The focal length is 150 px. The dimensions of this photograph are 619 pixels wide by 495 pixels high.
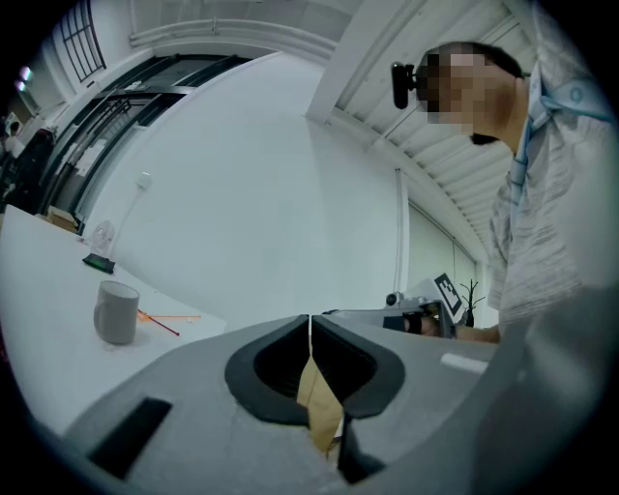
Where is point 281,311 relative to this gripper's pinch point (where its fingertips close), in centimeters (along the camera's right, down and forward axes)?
(-16.0, 29.9, 61.8)

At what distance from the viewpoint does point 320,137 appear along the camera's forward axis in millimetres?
1099

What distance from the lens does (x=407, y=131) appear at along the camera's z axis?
1142 millimetres

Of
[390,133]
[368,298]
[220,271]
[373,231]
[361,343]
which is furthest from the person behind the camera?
[390,133]

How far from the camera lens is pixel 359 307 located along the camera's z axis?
902 mm

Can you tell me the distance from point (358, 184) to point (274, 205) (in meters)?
0.735

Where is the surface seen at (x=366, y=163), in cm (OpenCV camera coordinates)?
(52.7, -77.9, 123.7)

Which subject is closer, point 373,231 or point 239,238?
point 239,238

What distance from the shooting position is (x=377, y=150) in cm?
129.3

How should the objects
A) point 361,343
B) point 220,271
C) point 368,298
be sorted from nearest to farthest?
point 361,343, point 220,271, point 368,298

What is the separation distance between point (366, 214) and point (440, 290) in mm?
1043

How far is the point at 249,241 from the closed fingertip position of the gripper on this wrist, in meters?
0.726

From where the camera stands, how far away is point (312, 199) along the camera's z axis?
3.086ft

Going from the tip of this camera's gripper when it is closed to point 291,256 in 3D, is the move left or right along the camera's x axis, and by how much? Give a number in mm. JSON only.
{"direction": "left", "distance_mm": 115}

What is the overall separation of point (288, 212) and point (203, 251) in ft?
1.713

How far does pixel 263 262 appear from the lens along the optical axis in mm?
751

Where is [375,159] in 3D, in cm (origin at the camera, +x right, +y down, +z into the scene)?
(67.7, -90.1, 131.7)

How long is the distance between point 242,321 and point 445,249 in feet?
8.861

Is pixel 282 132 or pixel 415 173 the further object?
pixel 415 173

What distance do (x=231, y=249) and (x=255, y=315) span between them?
36.2cm

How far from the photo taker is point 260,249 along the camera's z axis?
0.760 meters

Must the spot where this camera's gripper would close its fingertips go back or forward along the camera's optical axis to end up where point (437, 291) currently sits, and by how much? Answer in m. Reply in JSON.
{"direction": "forward", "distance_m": 0.024}

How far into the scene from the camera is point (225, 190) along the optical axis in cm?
75.3

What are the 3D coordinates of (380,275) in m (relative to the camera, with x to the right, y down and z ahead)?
(0.528, 0.224, 1.030)

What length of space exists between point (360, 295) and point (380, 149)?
142.0 cm

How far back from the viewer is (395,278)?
3.550 feet

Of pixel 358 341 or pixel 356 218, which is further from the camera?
pixel 356 218
